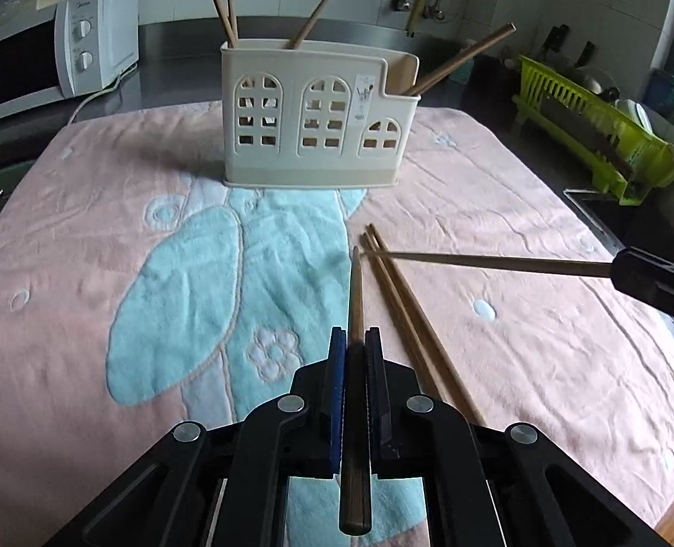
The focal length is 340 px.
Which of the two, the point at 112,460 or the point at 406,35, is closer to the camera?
the point at 112,460

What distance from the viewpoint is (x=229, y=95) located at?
0.859ft

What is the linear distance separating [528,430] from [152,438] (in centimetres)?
19.3

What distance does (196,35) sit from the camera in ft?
2.50

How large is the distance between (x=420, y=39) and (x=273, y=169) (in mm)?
1000

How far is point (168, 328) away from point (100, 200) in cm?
18.9

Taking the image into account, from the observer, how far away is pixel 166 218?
28.6 cm

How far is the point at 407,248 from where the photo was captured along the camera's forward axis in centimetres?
30.3

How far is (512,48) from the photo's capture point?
87.6 cm

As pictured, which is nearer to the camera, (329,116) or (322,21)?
(329,116)

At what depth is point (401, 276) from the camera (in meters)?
0.27

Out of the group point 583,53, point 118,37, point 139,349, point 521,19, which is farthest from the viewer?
point 521,19

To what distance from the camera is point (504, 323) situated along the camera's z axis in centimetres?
25.6

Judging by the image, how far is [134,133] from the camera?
392mm

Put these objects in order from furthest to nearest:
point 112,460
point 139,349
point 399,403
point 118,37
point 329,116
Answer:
point 118,37 → point 329,116 → point 139,349 → point 112,460 → point 399,403

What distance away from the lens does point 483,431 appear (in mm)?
72

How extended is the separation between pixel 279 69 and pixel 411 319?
0.23m

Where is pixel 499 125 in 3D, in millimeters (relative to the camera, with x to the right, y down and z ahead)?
(382, -347, 675)

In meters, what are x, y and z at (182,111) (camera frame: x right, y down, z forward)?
(-0.253, -0.255, 0.456)

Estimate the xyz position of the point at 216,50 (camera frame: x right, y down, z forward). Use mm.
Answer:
(-383, -672, 820)

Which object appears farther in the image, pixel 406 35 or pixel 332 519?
pixel 406 35

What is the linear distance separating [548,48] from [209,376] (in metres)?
1.32

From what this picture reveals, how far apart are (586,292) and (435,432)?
1.109 ft
